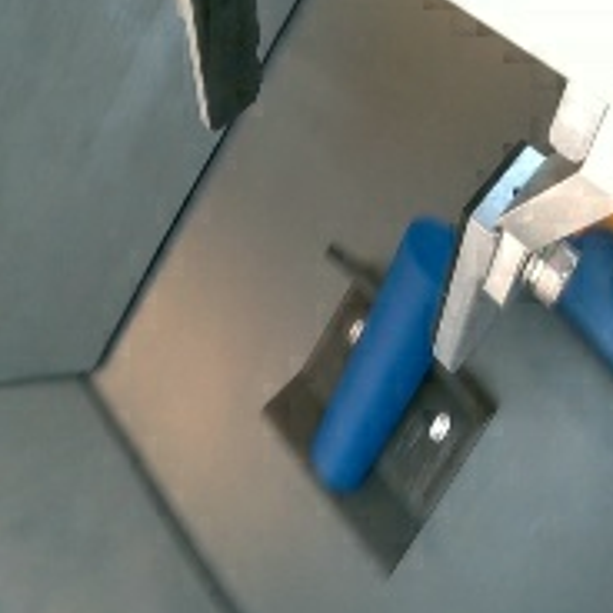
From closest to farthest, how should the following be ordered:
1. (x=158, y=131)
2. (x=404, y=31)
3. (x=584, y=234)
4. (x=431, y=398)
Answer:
(x=584, y=234)
(x=431, y=398)
(x=404, y=31)
(x=158, y=131)

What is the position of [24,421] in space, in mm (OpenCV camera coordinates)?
(-246, 75, 451)

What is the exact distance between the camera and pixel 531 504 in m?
0.33

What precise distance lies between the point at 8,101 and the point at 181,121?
130mm

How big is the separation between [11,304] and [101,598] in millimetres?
200

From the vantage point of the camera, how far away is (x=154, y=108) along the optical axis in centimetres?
41.7

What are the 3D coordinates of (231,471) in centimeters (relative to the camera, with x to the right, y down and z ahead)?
(-6.0, 10.0, 41.9)

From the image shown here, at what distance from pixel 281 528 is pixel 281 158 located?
0.22m

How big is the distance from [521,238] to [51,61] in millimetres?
392

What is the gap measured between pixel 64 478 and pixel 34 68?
24.8cm

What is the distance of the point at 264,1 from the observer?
1.348 ft

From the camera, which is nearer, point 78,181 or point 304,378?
point 304,378

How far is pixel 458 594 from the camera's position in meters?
0.35

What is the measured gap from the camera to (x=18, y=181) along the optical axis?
415 mm

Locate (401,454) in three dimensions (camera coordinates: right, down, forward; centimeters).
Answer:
(6.6, 7.7, 36.0)

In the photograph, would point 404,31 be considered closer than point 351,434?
No

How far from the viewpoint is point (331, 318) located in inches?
15.24

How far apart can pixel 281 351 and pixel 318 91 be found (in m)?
0.16

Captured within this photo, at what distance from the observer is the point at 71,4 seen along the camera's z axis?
0.38 meters

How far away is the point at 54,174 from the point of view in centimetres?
41.8

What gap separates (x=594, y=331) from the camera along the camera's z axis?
0.926ft

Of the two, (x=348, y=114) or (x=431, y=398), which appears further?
(x=348, y=114)

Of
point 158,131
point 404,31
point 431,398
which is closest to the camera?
point 431,398
